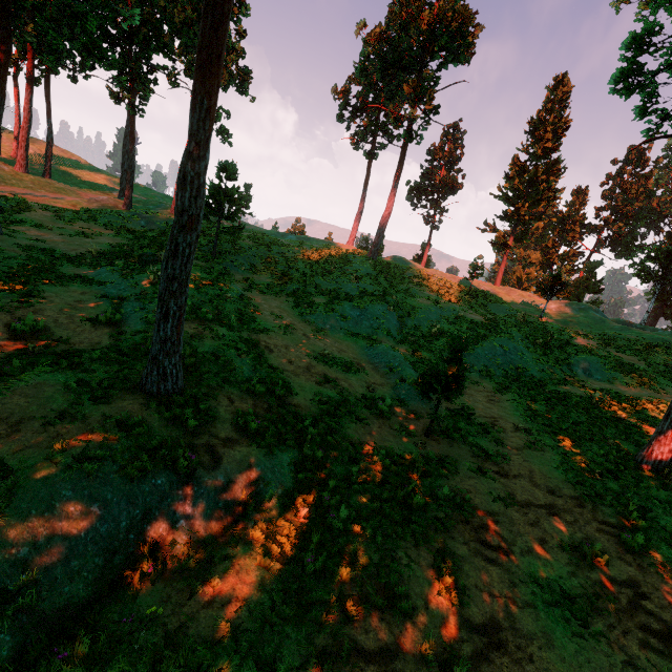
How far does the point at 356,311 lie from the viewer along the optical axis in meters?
19.7

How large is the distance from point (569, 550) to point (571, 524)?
114 centimetres

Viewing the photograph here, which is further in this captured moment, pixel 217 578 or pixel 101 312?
pixel 101 312

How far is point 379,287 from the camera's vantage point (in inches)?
980

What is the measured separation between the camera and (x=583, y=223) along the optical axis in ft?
180

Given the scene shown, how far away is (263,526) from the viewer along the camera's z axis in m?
6.44

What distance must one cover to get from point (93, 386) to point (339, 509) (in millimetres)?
6141

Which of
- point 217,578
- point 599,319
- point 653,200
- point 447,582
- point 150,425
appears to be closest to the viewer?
point 217,578

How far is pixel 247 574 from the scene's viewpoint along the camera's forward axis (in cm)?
553

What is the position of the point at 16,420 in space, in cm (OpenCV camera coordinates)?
(-586, 155, 616)

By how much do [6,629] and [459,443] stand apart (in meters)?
10.8

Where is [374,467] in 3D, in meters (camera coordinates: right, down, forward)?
(1.03, 3.54, 9.03)

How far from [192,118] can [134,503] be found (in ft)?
23.0

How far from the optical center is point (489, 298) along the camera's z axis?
108 ft

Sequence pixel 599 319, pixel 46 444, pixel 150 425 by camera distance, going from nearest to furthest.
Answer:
1. pixel 46 444
2. pixel 150 425
3. pixel 599 319

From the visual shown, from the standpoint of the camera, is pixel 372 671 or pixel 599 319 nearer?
pixel 372 671

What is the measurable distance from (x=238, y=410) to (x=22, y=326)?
22.2 feet

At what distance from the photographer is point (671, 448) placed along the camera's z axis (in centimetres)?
1118

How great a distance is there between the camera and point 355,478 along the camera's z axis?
26.9ft

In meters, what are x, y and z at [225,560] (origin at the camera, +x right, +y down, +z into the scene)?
(-1.88, 3.80, 5.70)

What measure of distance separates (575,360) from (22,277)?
28.0 metres

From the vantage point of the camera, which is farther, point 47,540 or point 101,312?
point 101,312

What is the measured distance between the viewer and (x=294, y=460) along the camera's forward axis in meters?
8.09
